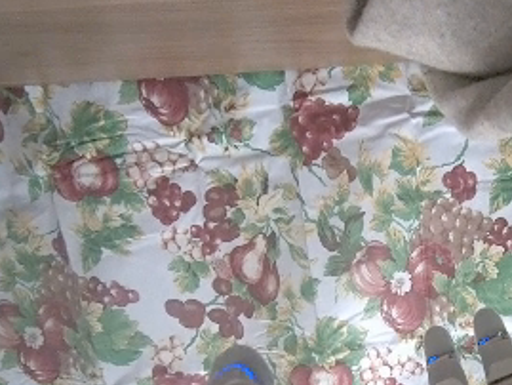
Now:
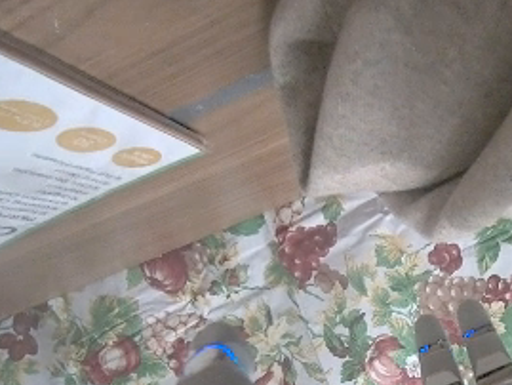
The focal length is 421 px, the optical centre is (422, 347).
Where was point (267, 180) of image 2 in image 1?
[298, 29]
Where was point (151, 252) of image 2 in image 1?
[152, 70]
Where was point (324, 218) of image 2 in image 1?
[348, 98]
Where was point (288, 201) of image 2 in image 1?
[314, 65]
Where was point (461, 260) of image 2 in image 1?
[475, 191]
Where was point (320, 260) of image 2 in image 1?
[333, 142]
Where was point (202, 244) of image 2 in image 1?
[210, 82]
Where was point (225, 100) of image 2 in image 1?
out of view
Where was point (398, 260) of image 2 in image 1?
[413, 169]
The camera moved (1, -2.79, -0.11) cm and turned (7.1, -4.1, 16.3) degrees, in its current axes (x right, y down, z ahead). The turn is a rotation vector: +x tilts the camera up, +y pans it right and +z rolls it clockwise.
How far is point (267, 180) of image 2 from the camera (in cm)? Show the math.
Match in image 1: (298, 29)
Lens distortion: small, but non-square pixels can throw off triangulation
Depth by eye ~ 47.0 cm
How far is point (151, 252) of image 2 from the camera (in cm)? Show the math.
Match in image 1: (152, 70)
Lens distortion: small, but non-square pixels can throw off triangulation
Depth by eye ~ 56.4 cm
